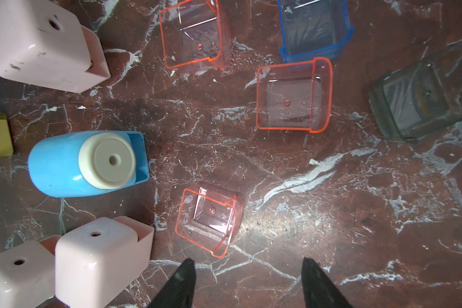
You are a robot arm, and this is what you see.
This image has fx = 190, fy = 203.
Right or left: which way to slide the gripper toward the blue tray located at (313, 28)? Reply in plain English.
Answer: In this image, the blue tray located at (313, 28) sits on the gripper's right.
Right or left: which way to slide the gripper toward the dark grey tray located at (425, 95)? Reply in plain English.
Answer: In this image, the dark grey tray located at (425, 95) sits on the gripper's right.
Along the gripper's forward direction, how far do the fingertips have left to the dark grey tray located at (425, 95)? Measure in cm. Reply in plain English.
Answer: For the fingertips to be even with the dark grey tray located at (425, 95), the arm must advance 10.6 centimetres.
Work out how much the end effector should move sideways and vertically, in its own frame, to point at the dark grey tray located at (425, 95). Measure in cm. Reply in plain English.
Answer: Aligning the claw with the dark grey tray located at (425, 95) in the gripper frame takes 15.3 centimetres to the right and 6.5 centimetres up.
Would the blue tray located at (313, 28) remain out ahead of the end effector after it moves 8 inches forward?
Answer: no
